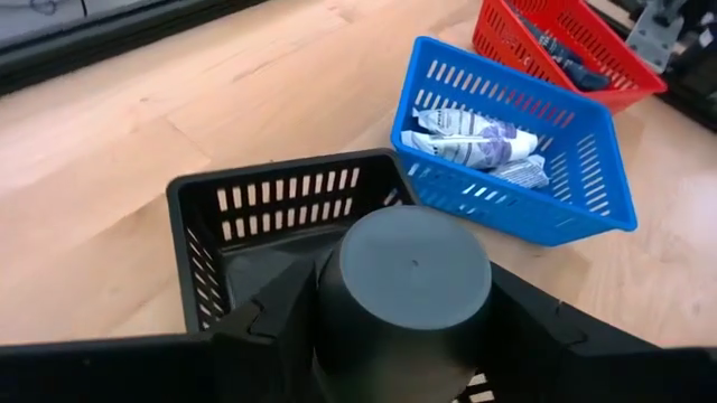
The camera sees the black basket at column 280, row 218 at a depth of 7.9 inches.
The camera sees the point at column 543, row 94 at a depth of 10.5 inches.
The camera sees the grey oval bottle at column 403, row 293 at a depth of 2.7 inches.
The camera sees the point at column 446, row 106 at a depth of 11.3 inches.
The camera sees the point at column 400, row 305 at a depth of 2.7 inches.
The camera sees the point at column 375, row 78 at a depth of 12.1 inches.
